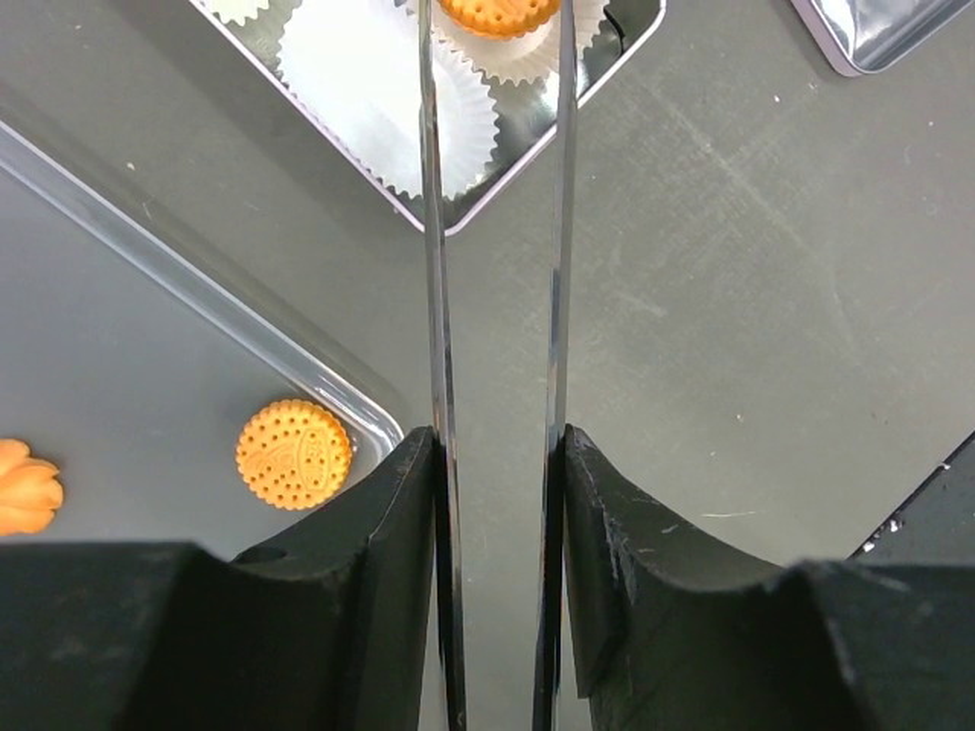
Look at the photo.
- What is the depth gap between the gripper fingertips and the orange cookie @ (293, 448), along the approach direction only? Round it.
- Approx. 5 centimeters
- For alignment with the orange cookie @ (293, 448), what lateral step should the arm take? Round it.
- Left by 9 centimeters
